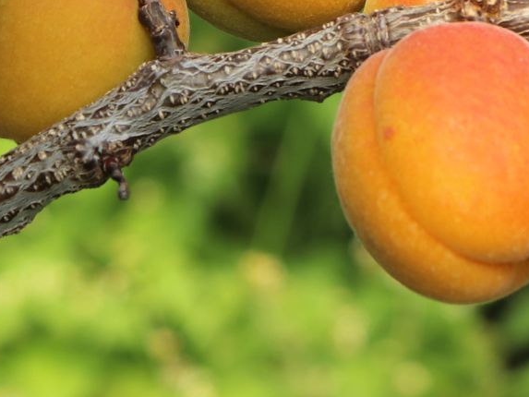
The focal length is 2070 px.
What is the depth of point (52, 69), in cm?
38.8
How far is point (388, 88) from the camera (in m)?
0.358
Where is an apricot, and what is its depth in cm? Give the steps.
Pixel: (464, 162)
Endpoints: (420, 31), (506, 292)
Size in the image = √((506 - 420)² + (292 - 31)²) = 275 px
Real size ≈ 4.7 cm
Distance = focal length · real size / size in the image = 2070 · 4.7 / 275 = 35.4 cm
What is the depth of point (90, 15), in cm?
38.8
